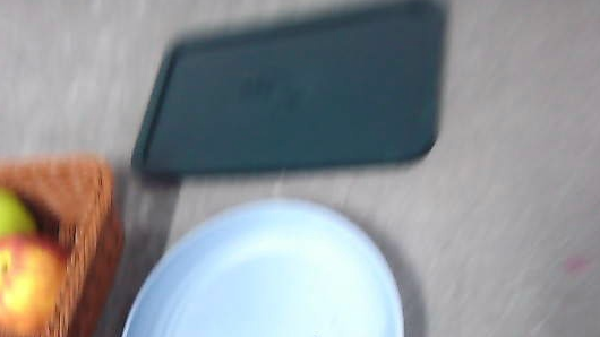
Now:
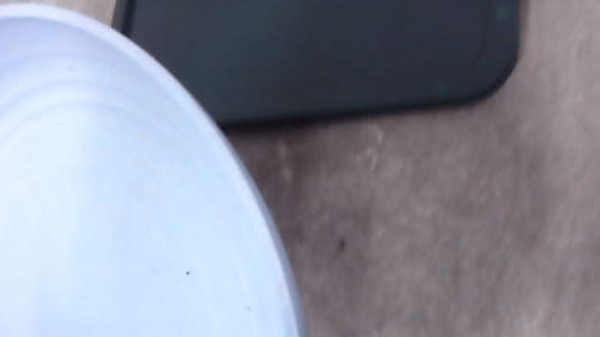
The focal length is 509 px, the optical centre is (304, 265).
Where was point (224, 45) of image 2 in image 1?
[234, 124]
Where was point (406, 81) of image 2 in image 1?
[366, 149]
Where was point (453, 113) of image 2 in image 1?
[397, 170]
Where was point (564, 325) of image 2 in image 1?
[472, 300]
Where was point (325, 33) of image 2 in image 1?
[310, 118]
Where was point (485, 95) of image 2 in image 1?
[418, 158]
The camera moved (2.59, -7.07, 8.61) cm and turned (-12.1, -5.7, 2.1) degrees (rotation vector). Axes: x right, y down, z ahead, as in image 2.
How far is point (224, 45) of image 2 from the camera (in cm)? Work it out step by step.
Same point in image 1: (234, 124)
Lens distortion: small
Without the rotation = (234, 124) rotated by (12.1, 5.7, -2.1) degrees = (274, 3)
Shift in x = 274 - 224 = 50 px
Pixels from centre = 274 - 304 = -30 px
Depth = (focal length * move right - pixels from centre * move ahead) / shift = (509 * 2.59 - (-30) * 8.61) / 50 = (1318.31 - (-258.3)) / 50 = 1576.61 / 50 = 31.5 cm
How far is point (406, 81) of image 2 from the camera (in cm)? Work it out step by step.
Same point in image 1: (366, 149)
Lens distortion: small
Without the rotation = (366, 149) rotated by (12.1, 5.7, -2.1) degrees = (418, 21)
Shift in y = 21 - 81 = -60 px
Pixels from centre = 21 - 265 = -244 px
Depth = (focal length * move down - pixels from centre * move ahead) / shift = (509 * (-7.07) - (-244) * 8.61) / (-60) = (-3598.63 - (-2100.84)) / (-60) = -1497.79 / (-60) = 25.0 cm
